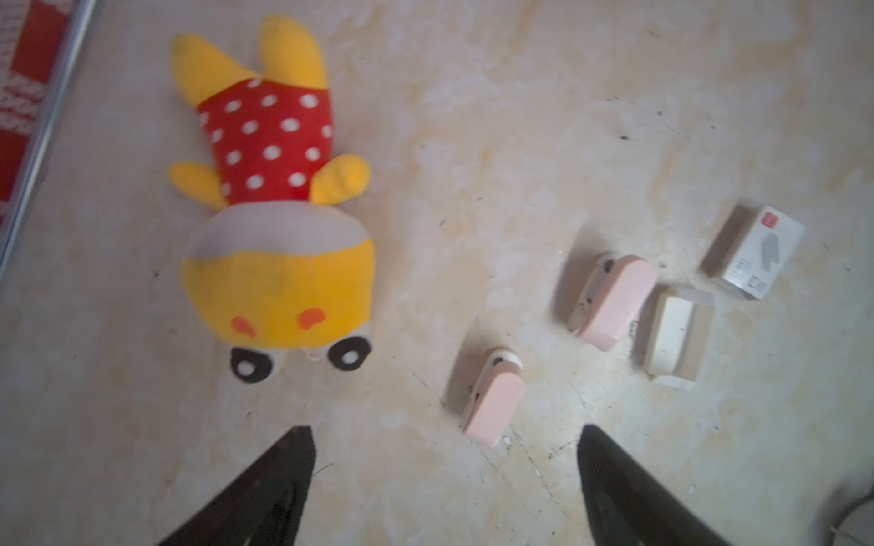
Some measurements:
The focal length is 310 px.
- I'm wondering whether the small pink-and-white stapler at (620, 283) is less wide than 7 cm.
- yes
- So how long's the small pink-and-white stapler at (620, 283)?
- about 6 cm
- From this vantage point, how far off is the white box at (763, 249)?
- about 21 cm
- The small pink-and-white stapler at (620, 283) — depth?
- about 20 cm
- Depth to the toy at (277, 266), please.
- about 17 cm
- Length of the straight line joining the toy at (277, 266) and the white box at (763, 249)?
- about 31 cm
